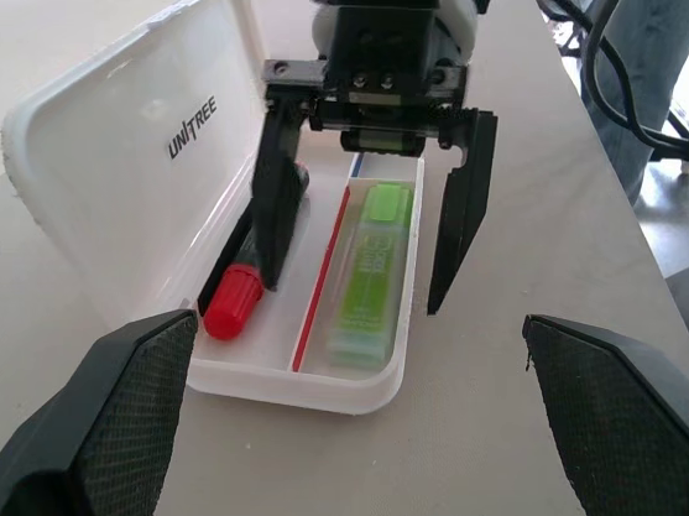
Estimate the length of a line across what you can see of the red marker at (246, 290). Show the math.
Real size ≈ 1.8 cm
Endpoints: (221, 278), (260, 297)
Size in pixels = √((260 - 221)² + (297 - 278)²) = 43 px
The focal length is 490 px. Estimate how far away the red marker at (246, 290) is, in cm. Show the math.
Distance from the camera = focal length · real size / size in pixels = 490 · 1.8 / 43 = 20.5 cm
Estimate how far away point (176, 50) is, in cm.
18.4
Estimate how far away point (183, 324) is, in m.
0.095
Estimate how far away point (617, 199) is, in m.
0.275
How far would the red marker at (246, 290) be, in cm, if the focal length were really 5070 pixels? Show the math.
Distance from the camera = focal length · real size / size in pixels = 5070 · 1.8 / 43 = 212.2 cm
